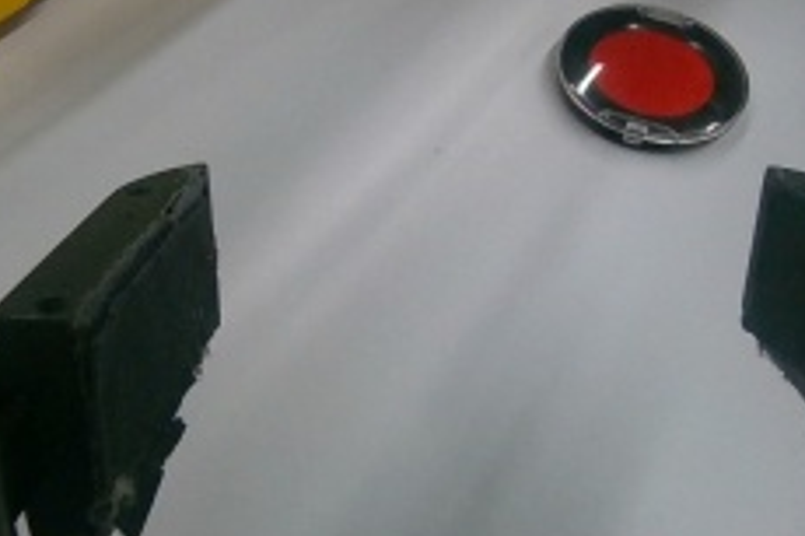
Determine whether the round red compact is wider than 2.9 cm.
(a) No (b) Yes
Answer: (b)
Give me the depth of the round red compact.
(a) 4.4 cm (b) 7.9 cm (c) 14.1 cm (d) 25.1 cm
Answer: (d)
